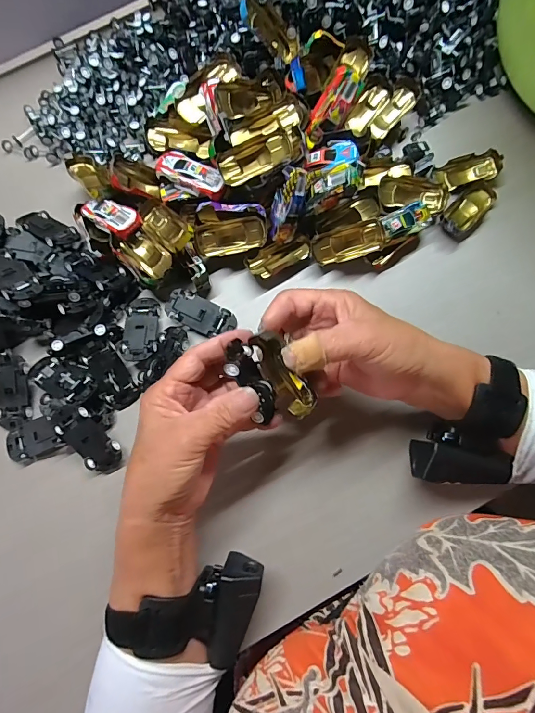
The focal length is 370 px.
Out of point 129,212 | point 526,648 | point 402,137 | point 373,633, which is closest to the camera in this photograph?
point 526,648

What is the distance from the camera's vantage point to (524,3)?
331 mm

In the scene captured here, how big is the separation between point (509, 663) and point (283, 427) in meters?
0.203

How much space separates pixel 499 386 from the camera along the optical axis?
25.8 centimetres

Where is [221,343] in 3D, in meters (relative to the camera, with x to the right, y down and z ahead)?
(-0.033, -0.009, 0.268)

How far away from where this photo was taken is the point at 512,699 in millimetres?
162

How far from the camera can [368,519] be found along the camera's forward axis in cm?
31.1

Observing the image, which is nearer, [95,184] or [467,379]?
[467,379]

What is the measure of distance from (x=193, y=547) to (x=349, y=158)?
337 mm

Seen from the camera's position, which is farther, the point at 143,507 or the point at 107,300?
the point at 107,300

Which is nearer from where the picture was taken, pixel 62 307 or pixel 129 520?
pixel 129 520

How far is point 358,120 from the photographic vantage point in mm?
360

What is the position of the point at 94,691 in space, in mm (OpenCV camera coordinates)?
(-113, 220, 246)

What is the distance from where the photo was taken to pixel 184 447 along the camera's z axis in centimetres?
23.0

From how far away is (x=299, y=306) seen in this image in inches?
10.49

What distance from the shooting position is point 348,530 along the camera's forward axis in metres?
0.312

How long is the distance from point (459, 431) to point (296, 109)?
0.299 meters

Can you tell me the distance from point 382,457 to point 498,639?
0.145 m

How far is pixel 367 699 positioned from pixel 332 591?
0.104m

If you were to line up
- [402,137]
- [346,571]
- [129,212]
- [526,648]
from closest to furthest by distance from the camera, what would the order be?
[526,648] → [346,571] → [129,212] → [402,137]

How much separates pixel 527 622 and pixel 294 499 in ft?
0.573

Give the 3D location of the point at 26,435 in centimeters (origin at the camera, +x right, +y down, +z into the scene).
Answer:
(-21.0, 6.9, 32.7)

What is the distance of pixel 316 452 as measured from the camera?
32.8cm
